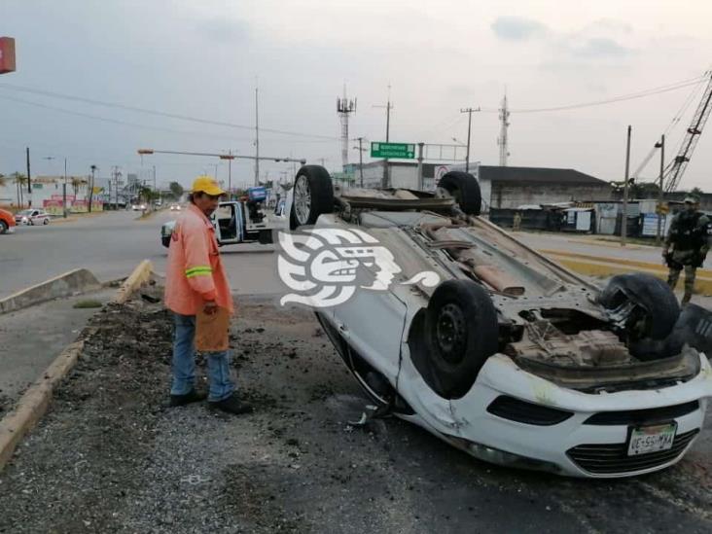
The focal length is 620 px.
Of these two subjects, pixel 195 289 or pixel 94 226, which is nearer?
pixel 195 289

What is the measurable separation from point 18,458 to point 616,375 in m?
3.32

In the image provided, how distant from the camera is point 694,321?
4266mm

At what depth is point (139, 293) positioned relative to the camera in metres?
9.62

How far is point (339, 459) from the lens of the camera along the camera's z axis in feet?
12.1

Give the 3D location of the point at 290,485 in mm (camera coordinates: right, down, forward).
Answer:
(-357, 1190, 3365)

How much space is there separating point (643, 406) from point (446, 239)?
2091mm

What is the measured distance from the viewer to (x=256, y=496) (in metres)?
3.22

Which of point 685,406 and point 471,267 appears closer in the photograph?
point 685,406

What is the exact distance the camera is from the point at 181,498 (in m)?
3.19

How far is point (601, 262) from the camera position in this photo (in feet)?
51.3

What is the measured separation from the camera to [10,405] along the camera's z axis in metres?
4.31

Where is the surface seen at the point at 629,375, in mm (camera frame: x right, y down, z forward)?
(1435, 571, 3244)

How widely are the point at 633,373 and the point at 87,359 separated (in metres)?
4.35

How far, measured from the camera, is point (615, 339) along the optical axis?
3.54m

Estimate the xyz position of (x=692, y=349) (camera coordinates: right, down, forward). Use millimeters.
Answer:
(2011, 495, 3705)

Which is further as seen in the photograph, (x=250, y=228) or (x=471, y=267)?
(x=250, y=228)

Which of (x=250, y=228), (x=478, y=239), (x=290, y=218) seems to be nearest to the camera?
(x=478, y=239)

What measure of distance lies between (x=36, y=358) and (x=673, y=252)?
329 inches

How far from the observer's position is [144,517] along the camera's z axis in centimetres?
299

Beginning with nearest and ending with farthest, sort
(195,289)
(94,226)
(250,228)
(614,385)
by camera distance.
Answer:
1. (614,385)
2. (195,289)
3. (250,228)
4. (94,226)

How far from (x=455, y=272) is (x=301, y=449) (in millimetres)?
1543

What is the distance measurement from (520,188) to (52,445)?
242 feet
